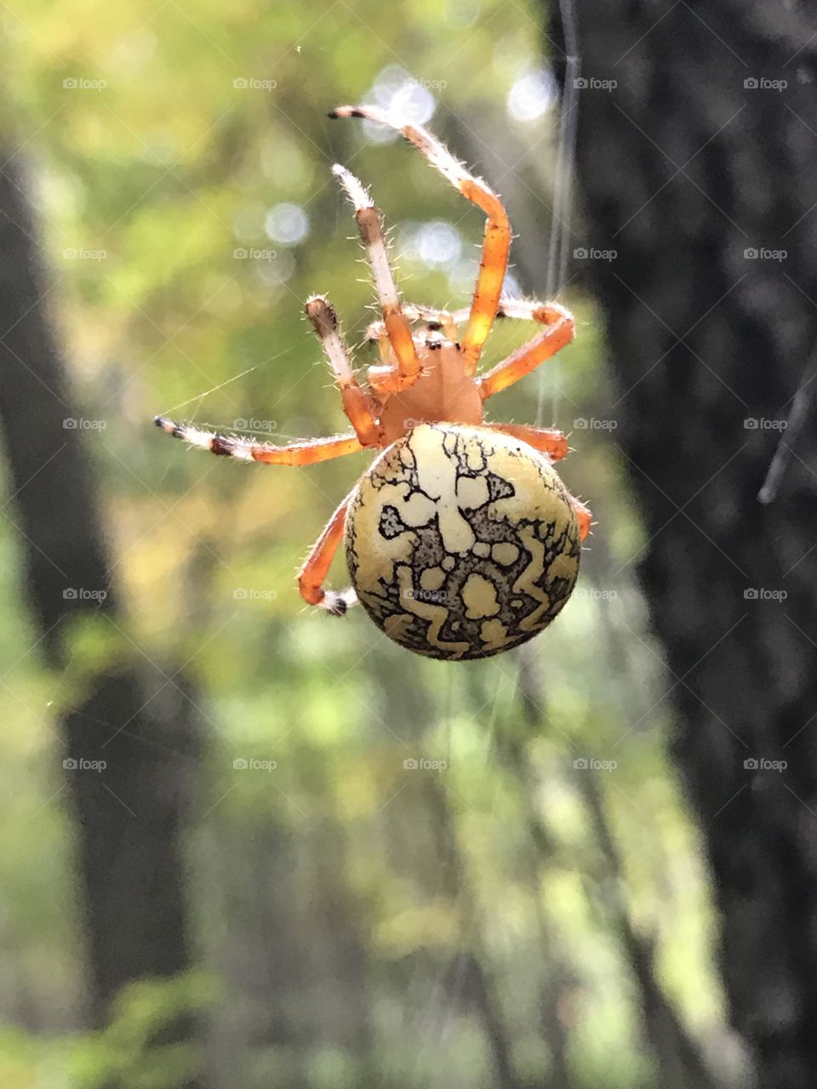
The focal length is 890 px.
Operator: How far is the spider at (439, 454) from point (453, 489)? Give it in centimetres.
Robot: The distance is about 0.2 centimetres.
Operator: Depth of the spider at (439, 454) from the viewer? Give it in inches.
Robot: The camera is 1.6 inches from the spider at (439, 454).
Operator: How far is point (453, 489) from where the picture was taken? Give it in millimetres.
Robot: Close to 41 millimetres.
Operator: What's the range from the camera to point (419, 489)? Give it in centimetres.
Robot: 4.1 centimetres.
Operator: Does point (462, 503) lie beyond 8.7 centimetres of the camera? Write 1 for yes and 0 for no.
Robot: 0
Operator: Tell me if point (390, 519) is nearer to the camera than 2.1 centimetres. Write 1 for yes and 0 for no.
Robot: 0
